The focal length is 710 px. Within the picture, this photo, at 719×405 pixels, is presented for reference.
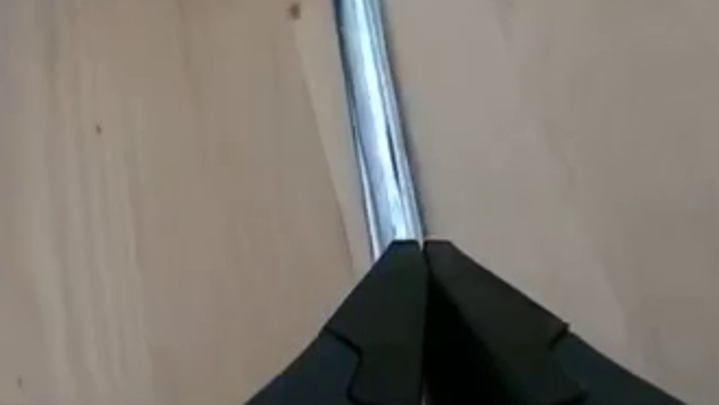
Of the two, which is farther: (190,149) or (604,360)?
(190,149)

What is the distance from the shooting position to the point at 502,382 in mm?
68

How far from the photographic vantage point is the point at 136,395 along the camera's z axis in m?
0.154

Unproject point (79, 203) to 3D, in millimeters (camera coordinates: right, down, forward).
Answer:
(-68, 0, 171)

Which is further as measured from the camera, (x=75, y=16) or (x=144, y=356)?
(x=75, y=16)

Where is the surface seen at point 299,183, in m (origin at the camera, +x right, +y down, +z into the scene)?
(-0.014, -0.004, 0.160)

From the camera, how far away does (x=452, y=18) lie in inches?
6.44

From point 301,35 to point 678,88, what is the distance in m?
0.087

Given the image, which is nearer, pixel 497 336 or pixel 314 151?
pixel 497 336

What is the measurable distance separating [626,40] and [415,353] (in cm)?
11.0

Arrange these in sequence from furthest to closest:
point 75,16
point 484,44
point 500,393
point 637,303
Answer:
point 75,16
point 484,44
point 637,303
point 500,393

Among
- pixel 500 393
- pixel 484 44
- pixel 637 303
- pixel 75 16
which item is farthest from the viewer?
pixel 75 16

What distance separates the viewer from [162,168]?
6.66 inches

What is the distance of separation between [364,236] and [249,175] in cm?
3.2

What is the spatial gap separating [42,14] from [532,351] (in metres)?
0.176

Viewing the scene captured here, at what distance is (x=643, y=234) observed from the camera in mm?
140

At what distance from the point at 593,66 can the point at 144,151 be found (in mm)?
107

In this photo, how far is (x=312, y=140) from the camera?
16.2cm

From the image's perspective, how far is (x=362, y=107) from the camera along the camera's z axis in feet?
0.516

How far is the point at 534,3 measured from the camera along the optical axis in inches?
6.30

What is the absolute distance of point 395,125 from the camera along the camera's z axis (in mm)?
155

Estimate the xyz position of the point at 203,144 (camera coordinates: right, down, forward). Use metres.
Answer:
(-0.037, -0.014, 0.168)
